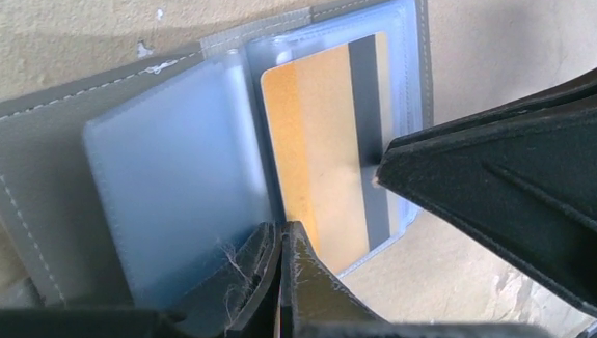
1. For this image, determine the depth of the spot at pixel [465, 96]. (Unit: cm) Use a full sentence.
The spot at pixel [465, 96] has a depth from the camera of 21.9 cm.
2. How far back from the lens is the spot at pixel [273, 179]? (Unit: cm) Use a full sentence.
The spot at pixel [273, 179] has a depth from the camera of 14.4 cm.
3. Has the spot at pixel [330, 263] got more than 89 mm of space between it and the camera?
yes
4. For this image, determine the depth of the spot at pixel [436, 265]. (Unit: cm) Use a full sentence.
From the lens, the spot at pixel [436, 265] is about 23.9 cm away.
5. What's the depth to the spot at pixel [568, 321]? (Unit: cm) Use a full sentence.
The spot at pixel [568, 321] lies at roughly 41.4 cm from the camera.
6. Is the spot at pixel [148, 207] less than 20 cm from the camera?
yes
